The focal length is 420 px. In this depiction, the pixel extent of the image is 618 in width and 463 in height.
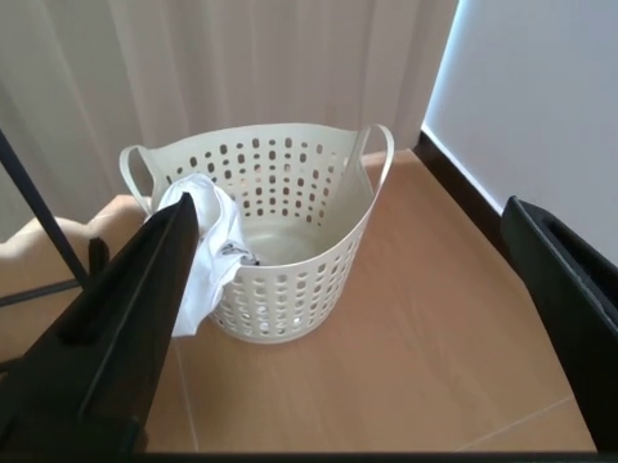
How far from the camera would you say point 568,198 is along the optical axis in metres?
0.86

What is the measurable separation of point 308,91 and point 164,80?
35.0cm

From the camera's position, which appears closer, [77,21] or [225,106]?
[77,21]

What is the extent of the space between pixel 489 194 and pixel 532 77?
31.6 centimetres

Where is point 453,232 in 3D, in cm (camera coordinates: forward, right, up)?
(111.9, 39.3, -0.2)

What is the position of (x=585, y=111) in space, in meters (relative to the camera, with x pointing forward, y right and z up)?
(0.773, 0.526, 0.229)

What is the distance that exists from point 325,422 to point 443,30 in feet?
3.17

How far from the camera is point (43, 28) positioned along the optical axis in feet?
2.54

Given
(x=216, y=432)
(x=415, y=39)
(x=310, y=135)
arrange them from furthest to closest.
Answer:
(x=415, y=39), (x=310, y=135), (x=216, y=432)

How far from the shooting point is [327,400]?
0.80 metres

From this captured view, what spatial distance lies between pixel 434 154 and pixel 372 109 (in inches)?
9.74

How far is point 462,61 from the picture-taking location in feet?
3.48

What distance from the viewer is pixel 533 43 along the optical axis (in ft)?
2.77

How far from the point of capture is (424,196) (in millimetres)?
1220

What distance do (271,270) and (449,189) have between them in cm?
78.5

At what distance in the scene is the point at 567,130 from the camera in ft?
2.69

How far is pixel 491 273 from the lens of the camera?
1.02 metres

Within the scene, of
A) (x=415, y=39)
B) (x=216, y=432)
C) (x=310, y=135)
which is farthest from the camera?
(x=415, y=39)

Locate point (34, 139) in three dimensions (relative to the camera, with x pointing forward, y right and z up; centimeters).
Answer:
(86.7, -56.6, 19.0)

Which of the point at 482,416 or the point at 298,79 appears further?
the point at 298,79

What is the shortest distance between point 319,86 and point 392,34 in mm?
216

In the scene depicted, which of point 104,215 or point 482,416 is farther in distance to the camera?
point 104,215

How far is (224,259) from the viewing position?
0.59 metres
